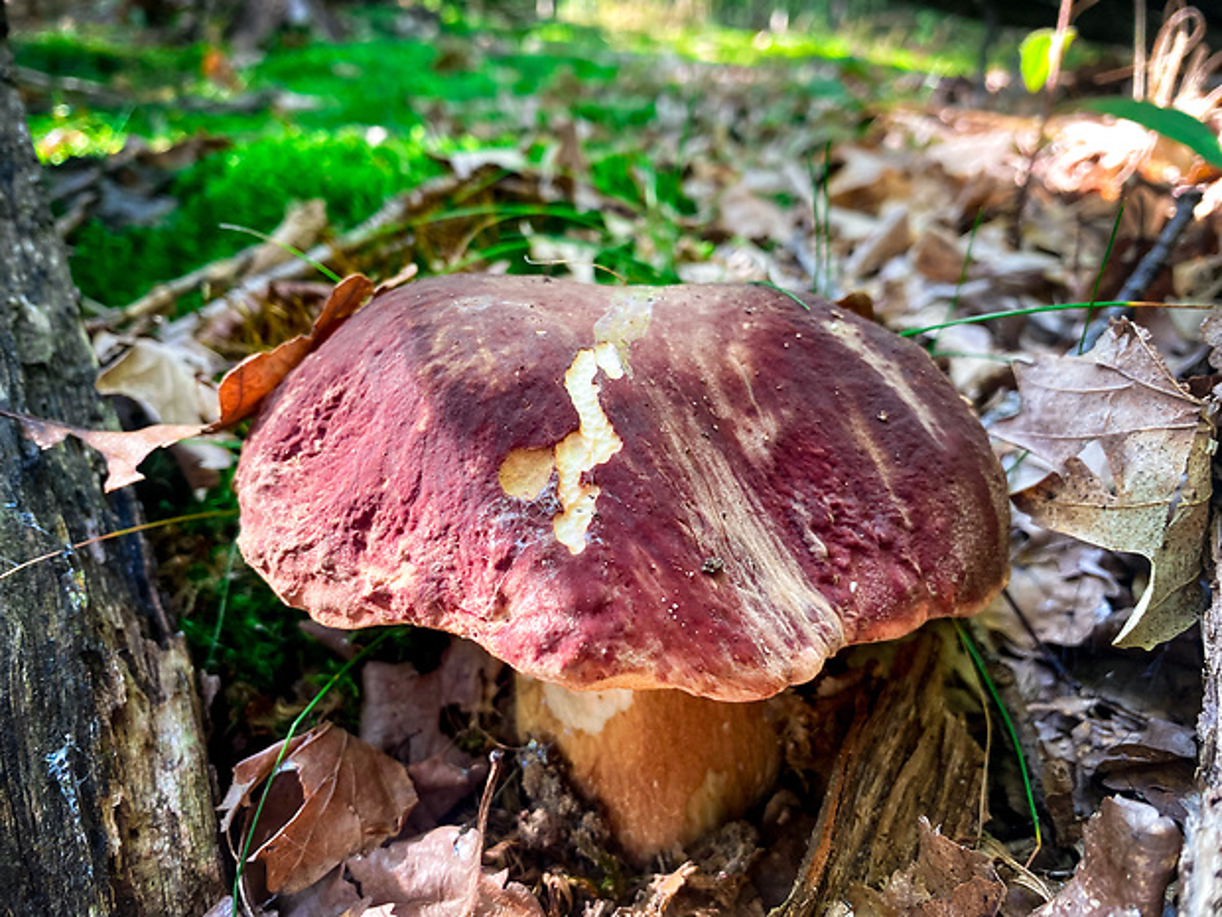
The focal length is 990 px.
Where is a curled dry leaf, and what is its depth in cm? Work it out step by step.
Position in the image: (1132, 476)
Edges: (1081, 357), (1183, 630)
Apparent size = √((1183 − 1081)² + (630 − 357)²) = 291 px
Actual size ≈ 5.6 cm
Depth = focal length × actual size ÷ apparent size = 990 × 5.6 ÷ 291 = 19.1 cm
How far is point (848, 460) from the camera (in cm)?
18.1
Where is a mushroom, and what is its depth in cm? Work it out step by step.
Position in the image: (627, 513)
Edges: (243, 460), (1006, 561)
Apparent size = √((1006 − 243)² + (561 − 460)²) = 770 px
Actual size ≈ 13.7 cm
Depth = focal length × actual size ÷ apparent size = 990 × 13.7 ÷ 770 = 17.6 cm
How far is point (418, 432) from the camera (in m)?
0.173
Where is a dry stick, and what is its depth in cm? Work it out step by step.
Position in the image: (1146, 267)
Edges: (1085, 352), (1201, 190)
Apparent size = √((1201 − 1085)² + (352 − 190)²) = 199 px
Actual size ≈ 5.6 cm
Depth = focal length × actual size ÷ apparent size = 990 × 5.6 ÷ 199 = 27.9 cm
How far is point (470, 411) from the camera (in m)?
0.172
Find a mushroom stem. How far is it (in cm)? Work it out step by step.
Position in the image: (655, 756)
Edges: (517, 722), (769, 785)
Apparent size = √((769 − 517)² + (785 − 722)²) = 260 px
Actual size ≈ 5.3 cm
Depth = focal length × actual size ÷ apparent size = 990 × 5.3 ÷ 260 = 20.2 cm
